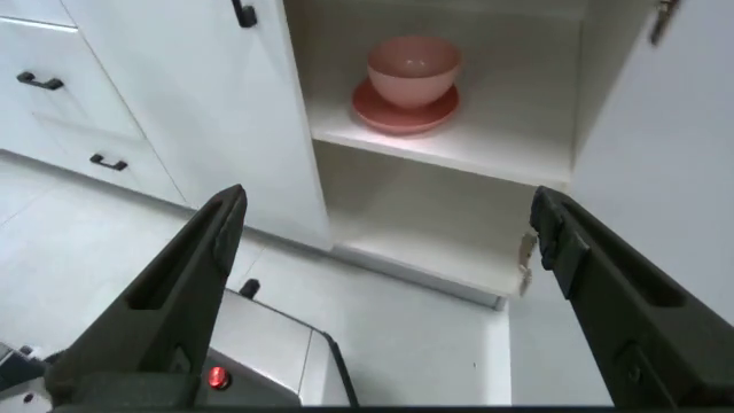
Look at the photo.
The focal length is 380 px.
Measure the width of the pink bowl near [414, 62] from the image. -> Close to 124 millimeters.
Is the black drawer handle near [26, 78] nearer the camera than the red plate, or is it the reverse? -> Going with the red plate.
Please determine how far apart the red plate near [396, 121] and the pink bowl near [414, 62] are. -> Just about 125 millimeters.
